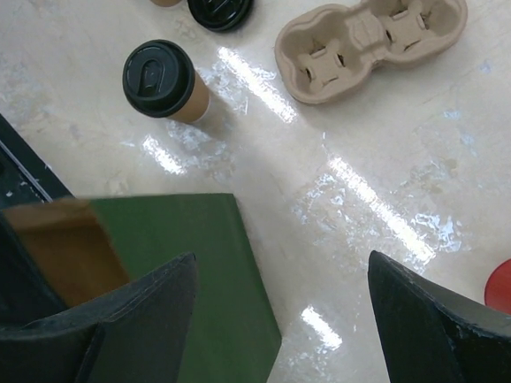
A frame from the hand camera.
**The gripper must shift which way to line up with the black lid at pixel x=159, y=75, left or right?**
left

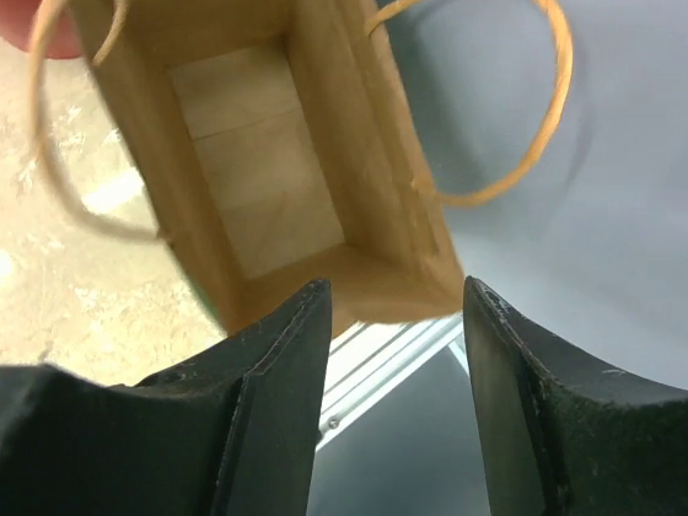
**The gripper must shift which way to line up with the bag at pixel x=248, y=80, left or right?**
left

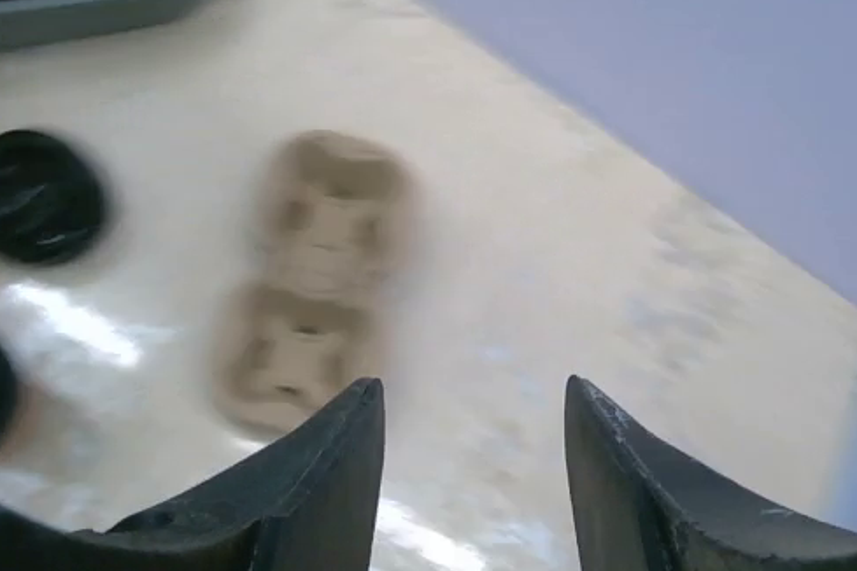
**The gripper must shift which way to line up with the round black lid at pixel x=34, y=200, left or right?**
left

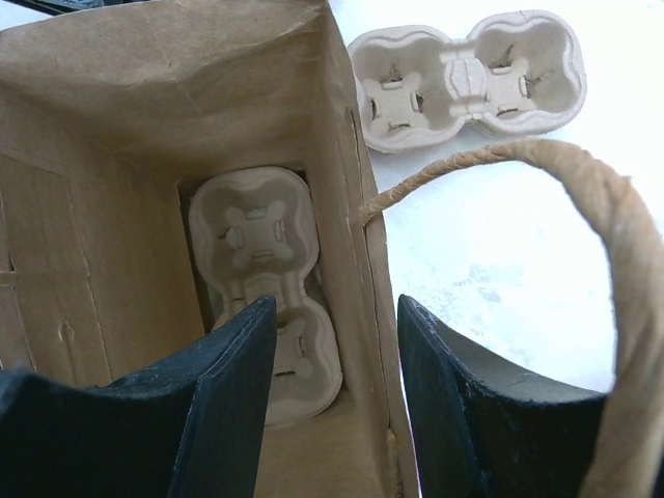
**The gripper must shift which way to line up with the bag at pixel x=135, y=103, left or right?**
left

